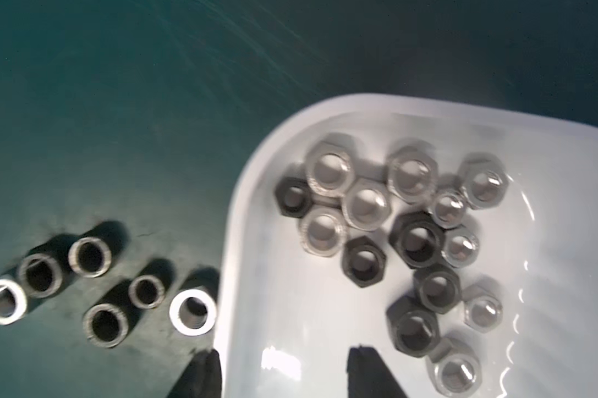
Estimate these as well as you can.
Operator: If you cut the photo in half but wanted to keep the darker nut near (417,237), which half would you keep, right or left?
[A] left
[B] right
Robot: B
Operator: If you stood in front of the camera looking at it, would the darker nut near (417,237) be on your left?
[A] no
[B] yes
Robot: B
